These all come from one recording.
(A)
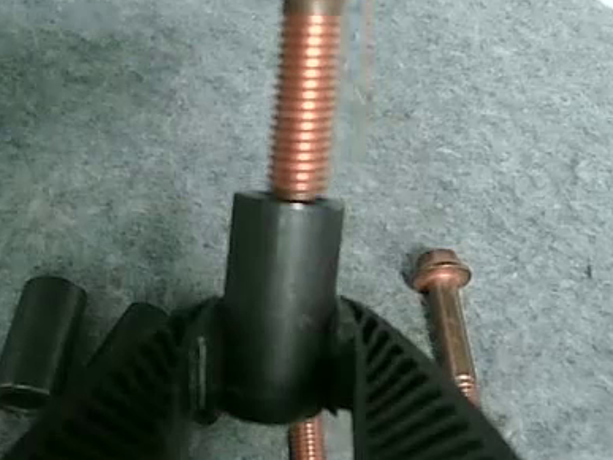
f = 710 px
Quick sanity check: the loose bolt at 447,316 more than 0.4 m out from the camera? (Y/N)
N
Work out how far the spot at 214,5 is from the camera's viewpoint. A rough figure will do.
I'd say 0.32 m.
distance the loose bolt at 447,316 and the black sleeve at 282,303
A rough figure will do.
0.13 m
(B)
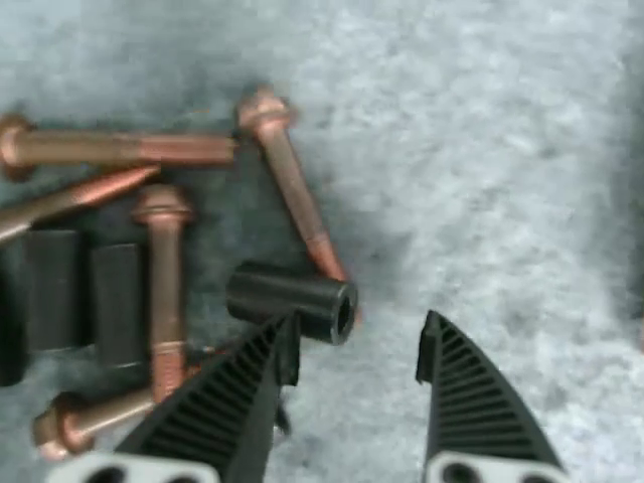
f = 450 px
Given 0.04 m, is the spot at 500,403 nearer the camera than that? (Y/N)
N
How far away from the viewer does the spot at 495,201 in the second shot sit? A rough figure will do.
I'd estimate 0.14 m.
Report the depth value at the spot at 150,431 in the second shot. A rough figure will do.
The depth is 0.08 m.
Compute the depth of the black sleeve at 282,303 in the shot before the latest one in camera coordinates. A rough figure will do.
The depth is 0.12 m.
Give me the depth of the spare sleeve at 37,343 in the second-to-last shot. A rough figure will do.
Approximately 0.19 m.
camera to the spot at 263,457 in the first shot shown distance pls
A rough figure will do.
Somewhere near 0.20 m.
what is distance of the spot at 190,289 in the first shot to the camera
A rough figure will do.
Roughly 0.23 m from the viewpoint.
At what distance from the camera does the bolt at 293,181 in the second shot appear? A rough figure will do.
Maybe 0.14 m.
